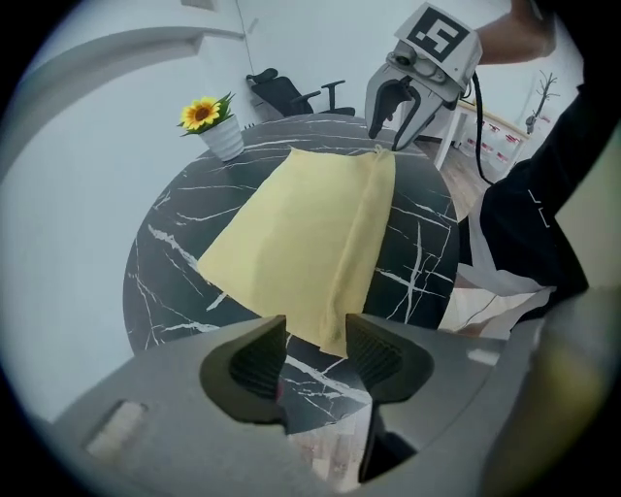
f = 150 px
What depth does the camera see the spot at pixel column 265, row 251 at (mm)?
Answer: That's 170 mm.
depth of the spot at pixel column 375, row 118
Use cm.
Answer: 16.2 cm or so.
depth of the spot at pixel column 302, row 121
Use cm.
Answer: The depth is 38.6 cm.
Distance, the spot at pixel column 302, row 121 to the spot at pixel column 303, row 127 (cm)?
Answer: My estimate is 6.6 cm.
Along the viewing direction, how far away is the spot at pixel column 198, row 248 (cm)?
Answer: It's 19.4 cm away.
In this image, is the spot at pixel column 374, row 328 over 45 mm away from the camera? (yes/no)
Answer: yes
